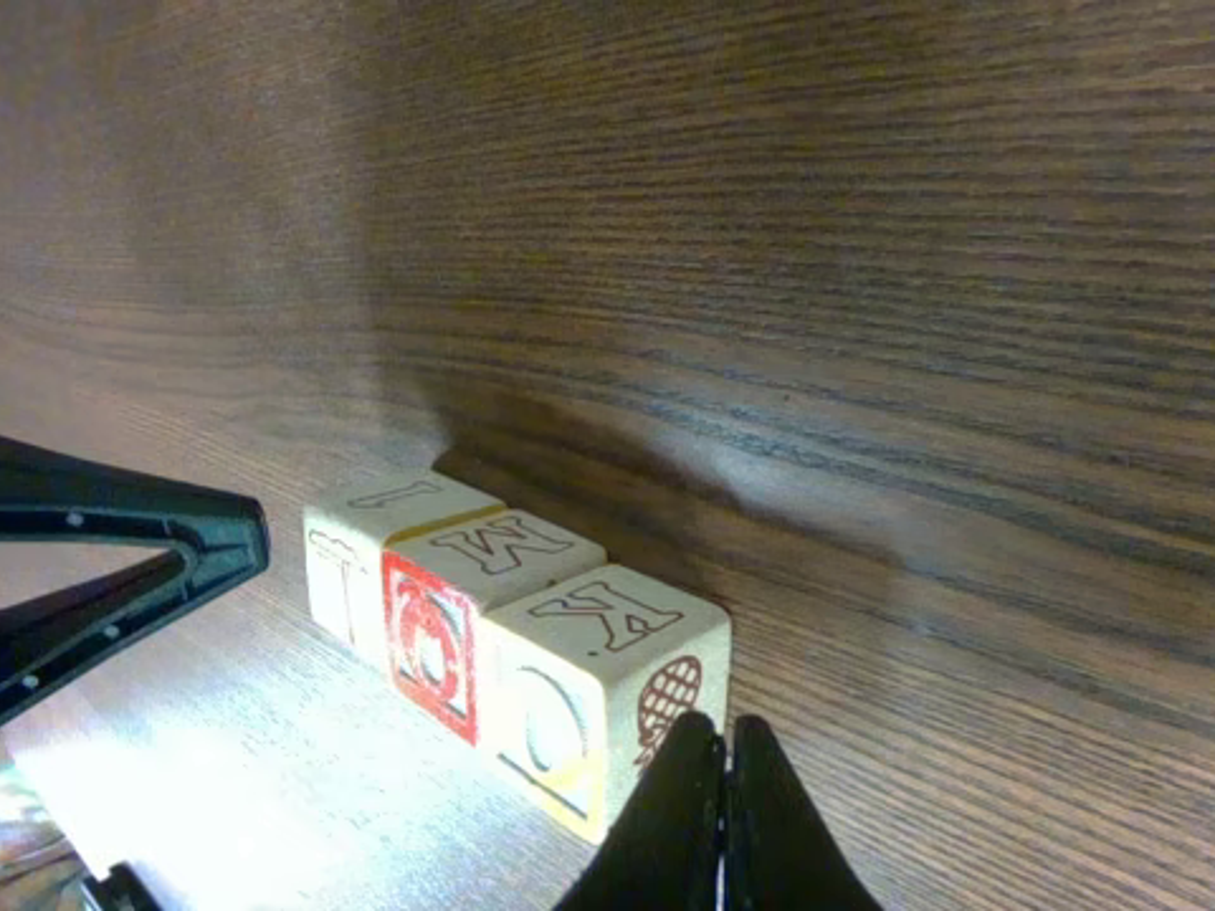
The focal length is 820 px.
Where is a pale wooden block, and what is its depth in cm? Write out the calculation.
Position in the image: (608, 646)
Edges: (503, 764), (688, 595)
Span in pixels = √((688 - 503)² + (764 - 595)²) = 251 px
Physical span ≈ 4.1 cm
Depth = focal length · physical span / span in pixels = 820 · 4.1 / 251 = 13.4 cm
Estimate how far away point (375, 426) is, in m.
0.205
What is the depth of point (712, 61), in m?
0.122
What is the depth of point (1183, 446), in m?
0.093
